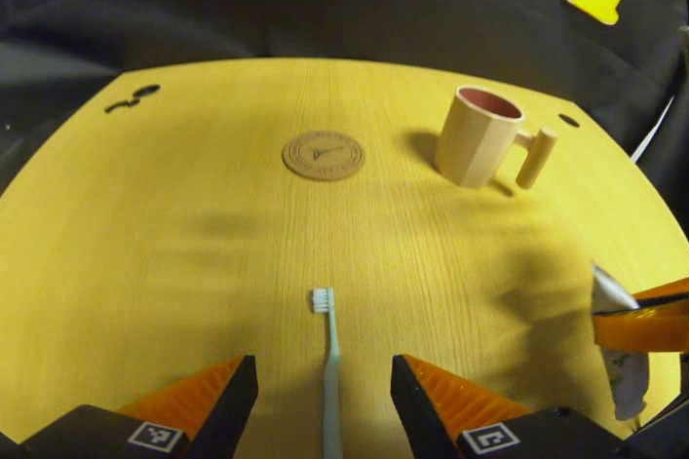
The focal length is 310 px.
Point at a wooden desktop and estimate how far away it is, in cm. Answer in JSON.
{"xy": [142, 255], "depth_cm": 23.9}
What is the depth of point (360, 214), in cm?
28.9
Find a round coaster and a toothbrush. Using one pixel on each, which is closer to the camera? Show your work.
Round coaster: pixel (324, 155), depth ≈ 34.5 cm
Toothbrush: pixel (330, 392), depth ≈ 17.5 cm
Depths: 17.5 < 34.5
Closer to the camera: toothbrush
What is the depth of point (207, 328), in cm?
20.3
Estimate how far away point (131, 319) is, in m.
0.198
